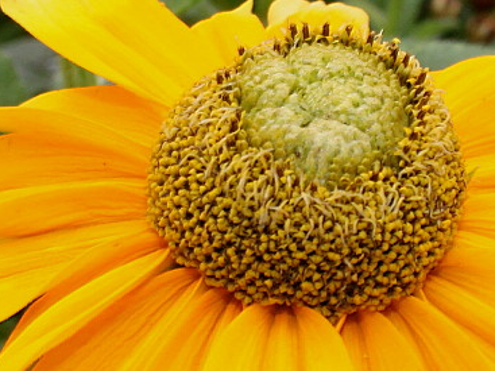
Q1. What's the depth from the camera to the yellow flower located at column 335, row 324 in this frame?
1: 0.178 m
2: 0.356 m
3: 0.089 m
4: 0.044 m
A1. 1

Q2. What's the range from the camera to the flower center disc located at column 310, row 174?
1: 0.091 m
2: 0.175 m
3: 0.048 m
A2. 2

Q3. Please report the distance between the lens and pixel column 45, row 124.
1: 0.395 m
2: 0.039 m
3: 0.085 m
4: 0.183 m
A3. 4

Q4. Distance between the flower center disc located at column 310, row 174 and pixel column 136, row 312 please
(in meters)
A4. 0.023 m.

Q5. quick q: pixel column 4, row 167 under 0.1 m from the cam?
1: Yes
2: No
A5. 2

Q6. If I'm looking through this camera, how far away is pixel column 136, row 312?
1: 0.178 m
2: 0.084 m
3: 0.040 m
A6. 1

